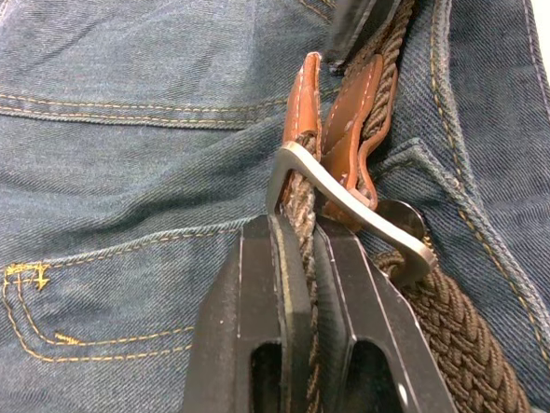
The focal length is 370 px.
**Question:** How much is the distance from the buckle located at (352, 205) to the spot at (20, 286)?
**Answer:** About 97 mm.

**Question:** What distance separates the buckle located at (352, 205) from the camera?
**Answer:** About 76 mm.

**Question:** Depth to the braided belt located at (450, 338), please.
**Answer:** About 79 mm.

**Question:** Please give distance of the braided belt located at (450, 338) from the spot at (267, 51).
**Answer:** About 105 mm.

